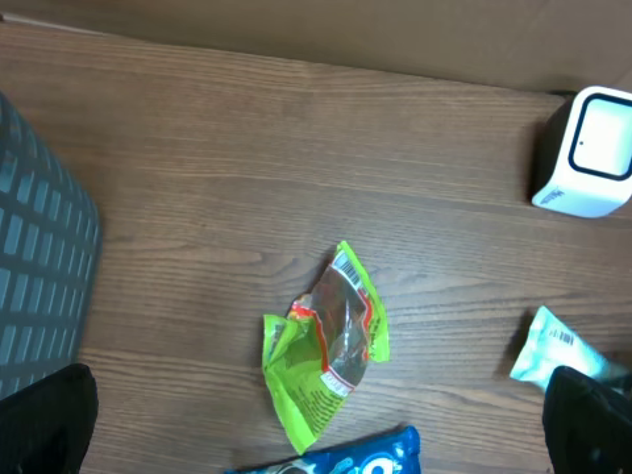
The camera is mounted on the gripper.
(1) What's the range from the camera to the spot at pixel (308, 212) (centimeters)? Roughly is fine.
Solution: 50
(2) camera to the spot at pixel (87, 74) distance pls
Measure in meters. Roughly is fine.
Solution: 0.53
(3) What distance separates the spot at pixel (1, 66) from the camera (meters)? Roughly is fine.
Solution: 0.53
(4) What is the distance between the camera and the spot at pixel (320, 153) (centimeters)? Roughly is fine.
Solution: 52
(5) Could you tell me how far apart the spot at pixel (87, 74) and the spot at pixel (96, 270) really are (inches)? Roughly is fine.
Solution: 10
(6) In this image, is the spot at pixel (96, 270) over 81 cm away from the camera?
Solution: No.
